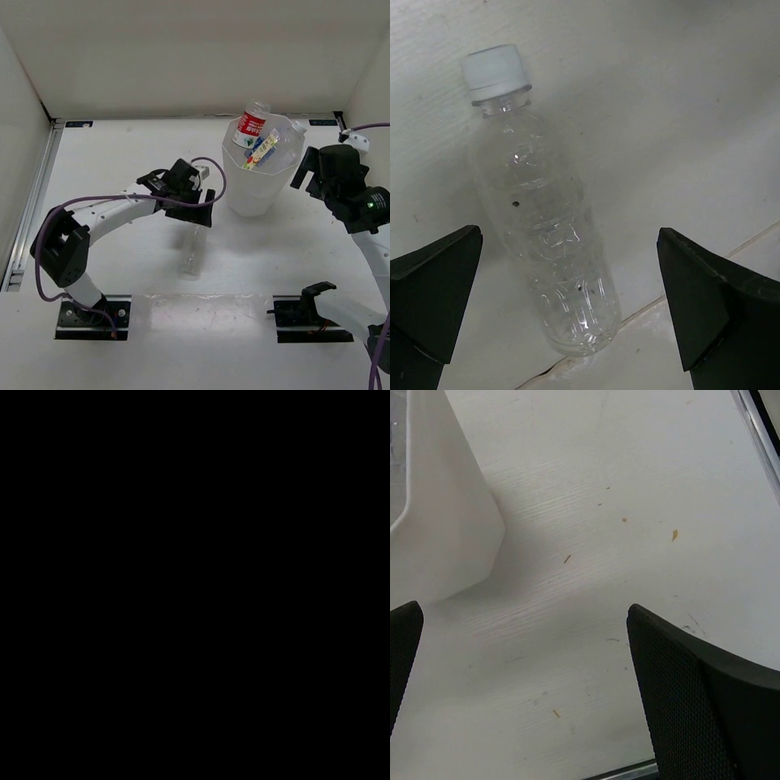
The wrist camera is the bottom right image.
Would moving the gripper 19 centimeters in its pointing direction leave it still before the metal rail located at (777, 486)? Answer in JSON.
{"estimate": true}
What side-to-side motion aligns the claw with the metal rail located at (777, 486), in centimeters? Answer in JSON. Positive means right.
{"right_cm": 28.2}
